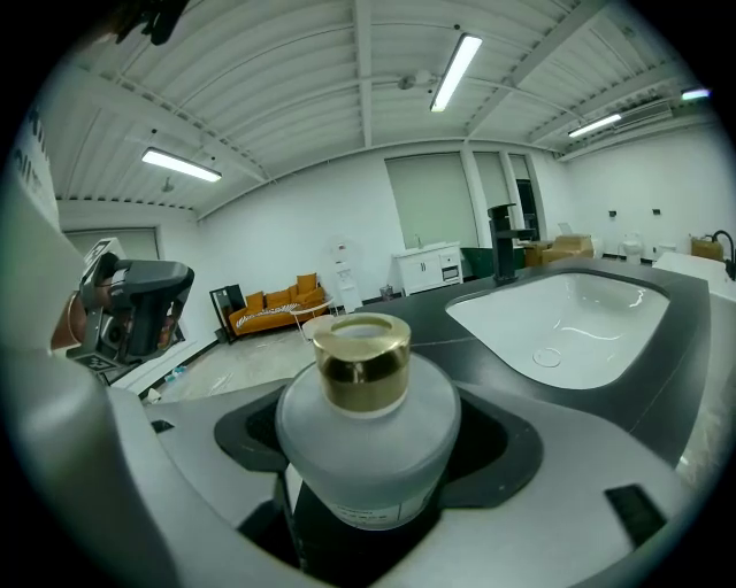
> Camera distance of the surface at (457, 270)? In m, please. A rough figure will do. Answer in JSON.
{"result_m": 2.62}
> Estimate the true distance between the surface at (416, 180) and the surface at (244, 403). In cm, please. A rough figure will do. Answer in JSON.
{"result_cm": 362}
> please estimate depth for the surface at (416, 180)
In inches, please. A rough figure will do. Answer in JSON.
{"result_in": 111}
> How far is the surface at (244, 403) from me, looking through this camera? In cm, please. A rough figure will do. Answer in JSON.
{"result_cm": 9}
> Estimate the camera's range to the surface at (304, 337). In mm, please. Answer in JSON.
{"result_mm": 2343}
